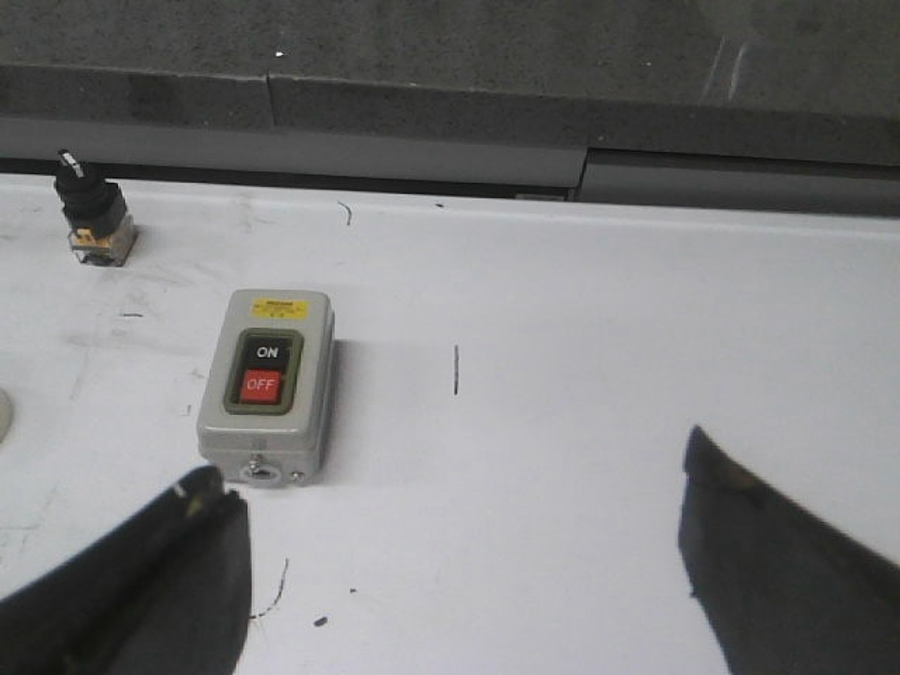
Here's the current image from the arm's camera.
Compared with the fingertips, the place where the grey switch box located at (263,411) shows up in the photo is higher.
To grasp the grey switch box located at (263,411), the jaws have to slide left.
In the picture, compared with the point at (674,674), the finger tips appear higher.
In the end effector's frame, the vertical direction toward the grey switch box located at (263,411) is down.
